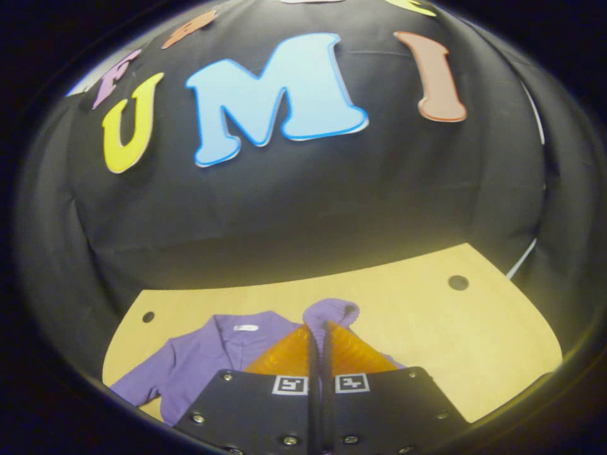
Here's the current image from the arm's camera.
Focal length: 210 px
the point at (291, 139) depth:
342 mm.
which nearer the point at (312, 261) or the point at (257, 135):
The point at (257, 135).
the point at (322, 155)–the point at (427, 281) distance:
380 mm.
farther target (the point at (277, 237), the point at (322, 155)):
The point at (277, 237).
